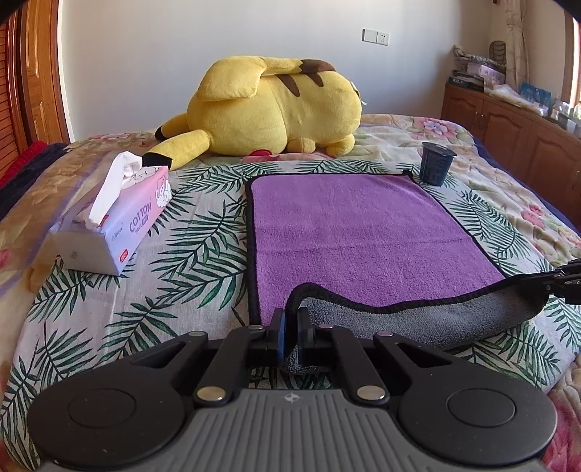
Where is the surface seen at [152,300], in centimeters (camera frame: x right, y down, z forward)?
(-11.4, 4.0, 19.7)

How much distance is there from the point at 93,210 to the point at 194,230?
4.49 inches

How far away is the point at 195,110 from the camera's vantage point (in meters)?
0.433

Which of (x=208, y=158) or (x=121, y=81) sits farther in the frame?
(x=121, y=81)

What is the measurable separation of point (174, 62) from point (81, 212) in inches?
52.28

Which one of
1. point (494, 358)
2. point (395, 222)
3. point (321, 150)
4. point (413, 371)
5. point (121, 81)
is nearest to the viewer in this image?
point (413, 371)

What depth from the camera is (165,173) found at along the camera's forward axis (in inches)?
11.46

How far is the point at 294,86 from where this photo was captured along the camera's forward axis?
0.465 m

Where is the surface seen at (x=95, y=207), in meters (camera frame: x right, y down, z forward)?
(-0.166, -0.037, 0.180)

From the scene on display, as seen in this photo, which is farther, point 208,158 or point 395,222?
point 208,158

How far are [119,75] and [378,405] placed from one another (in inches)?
64.98

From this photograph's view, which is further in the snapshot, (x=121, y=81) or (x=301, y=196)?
(x=121, y=81)

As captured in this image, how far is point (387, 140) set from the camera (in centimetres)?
65.7

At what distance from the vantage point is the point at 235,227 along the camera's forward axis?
28.1 centimetres

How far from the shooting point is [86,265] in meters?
0.206

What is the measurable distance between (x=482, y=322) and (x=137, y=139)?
0.793 metres

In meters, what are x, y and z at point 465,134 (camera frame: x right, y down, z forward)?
(0.615, -0.417, 0.757)

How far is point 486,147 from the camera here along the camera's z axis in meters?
1.137

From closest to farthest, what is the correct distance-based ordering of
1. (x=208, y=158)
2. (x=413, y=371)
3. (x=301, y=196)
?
(x=413, y=371) < (x=301, y=196) < (x=208, y=158)

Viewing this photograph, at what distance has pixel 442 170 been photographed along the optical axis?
38.7 centimetres

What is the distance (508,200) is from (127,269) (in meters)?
0.673

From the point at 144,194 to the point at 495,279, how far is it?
38.2 cm

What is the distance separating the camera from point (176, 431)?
44mm
